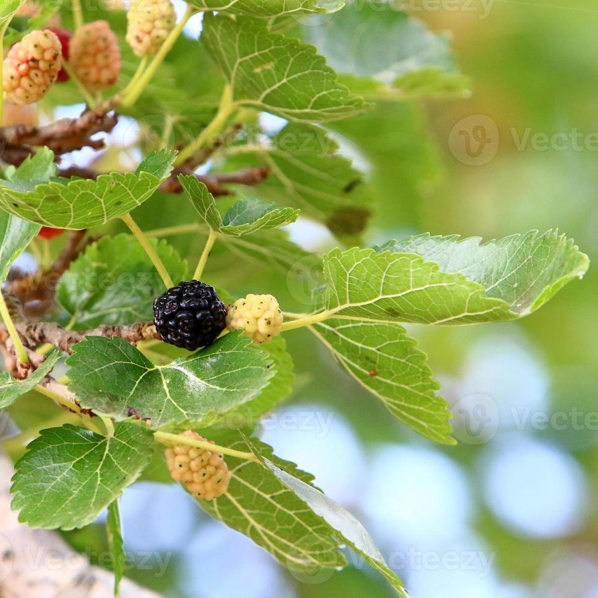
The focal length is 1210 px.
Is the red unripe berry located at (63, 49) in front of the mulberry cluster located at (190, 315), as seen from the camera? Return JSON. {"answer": false}
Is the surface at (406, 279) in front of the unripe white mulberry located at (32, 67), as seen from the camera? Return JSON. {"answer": true}
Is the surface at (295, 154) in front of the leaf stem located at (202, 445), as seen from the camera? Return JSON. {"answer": false}
